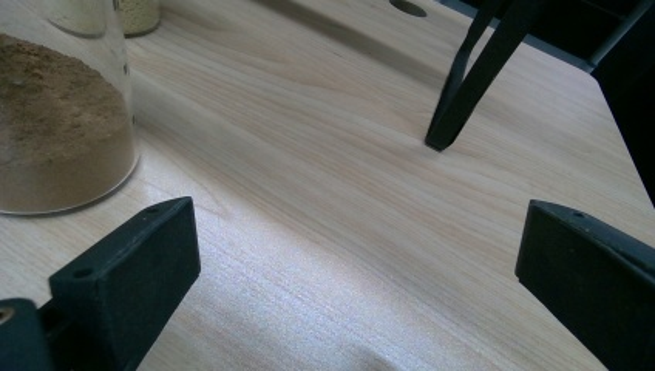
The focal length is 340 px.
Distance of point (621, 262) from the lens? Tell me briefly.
That's 64 mm.
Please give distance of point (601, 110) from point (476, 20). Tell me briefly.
Just about 165 mm.
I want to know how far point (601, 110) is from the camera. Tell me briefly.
Approximately 345 mm.
